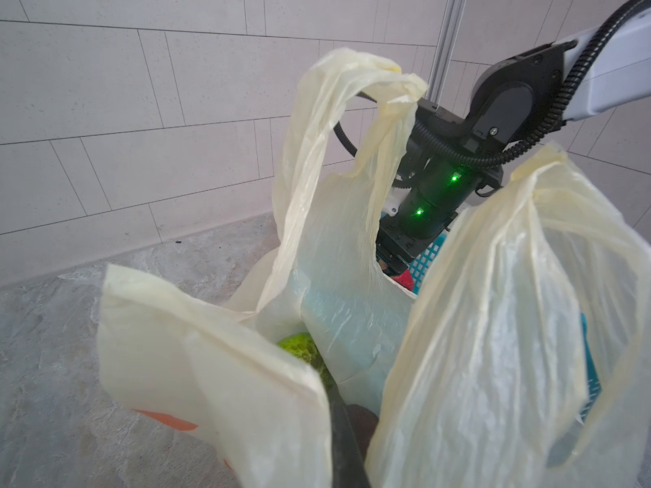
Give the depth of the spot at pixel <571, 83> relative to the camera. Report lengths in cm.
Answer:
20.2
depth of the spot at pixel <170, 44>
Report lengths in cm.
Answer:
43.3
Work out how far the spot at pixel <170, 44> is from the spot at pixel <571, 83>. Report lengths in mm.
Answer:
511
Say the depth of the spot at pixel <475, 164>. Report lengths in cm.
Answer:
24.8
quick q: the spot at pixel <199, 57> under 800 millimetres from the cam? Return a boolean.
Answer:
True
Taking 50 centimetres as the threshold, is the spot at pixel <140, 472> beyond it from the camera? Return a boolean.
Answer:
False
